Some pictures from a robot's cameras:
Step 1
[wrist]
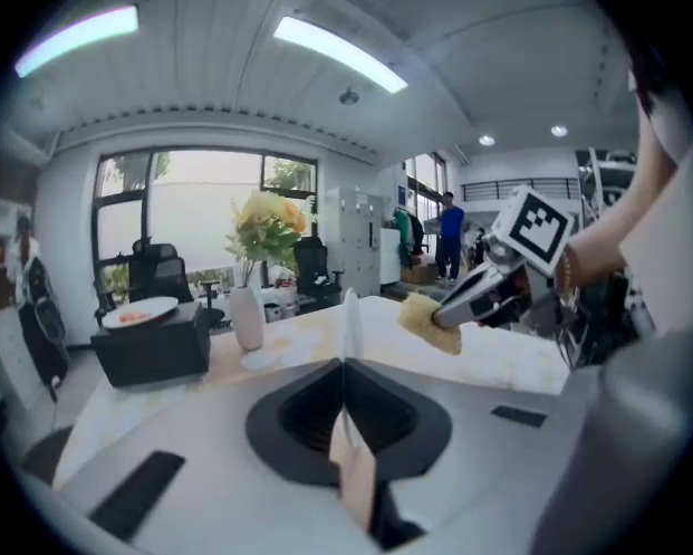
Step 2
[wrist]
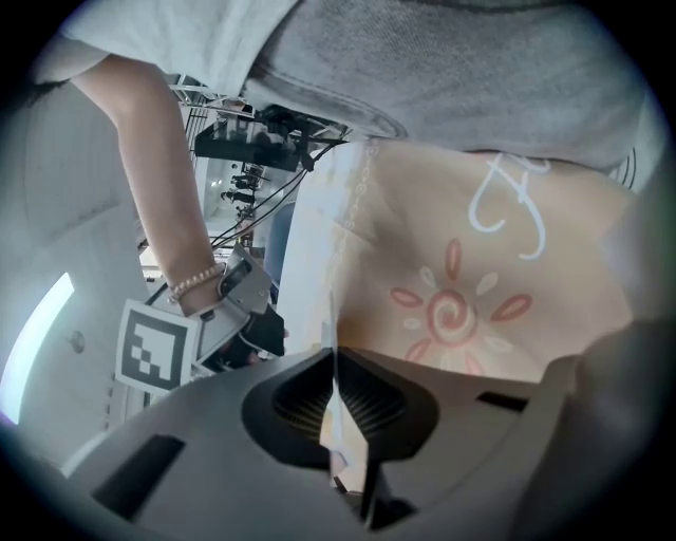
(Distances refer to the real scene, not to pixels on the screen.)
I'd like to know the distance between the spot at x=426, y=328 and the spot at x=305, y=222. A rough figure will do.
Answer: Around 0.3 m.
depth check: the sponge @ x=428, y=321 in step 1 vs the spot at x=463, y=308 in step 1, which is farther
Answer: The sponge @ x=428, y=321 in step 1.
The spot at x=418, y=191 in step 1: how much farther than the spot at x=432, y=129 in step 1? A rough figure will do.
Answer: Around 1.7 m.
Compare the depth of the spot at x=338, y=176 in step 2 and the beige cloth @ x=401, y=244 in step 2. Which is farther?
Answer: The spot at x=338, y=176 in step 2.
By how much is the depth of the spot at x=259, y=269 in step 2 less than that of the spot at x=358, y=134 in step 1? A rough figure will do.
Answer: 2.1 m.
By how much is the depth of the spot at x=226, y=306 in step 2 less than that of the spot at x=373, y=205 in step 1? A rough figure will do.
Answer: 2.4 m.
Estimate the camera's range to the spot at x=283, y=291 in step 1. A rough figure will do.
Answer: Around 2.3 m.
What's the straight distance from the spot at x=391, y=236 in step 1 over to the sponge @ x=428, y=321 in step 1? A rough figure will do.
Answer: Around 2.7 m.
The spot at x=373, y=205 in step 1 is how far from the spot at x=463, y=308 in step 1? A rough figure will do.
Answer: Around 2.7 m.
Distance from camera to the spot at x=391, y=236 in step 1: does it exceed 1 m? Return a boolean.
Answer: True
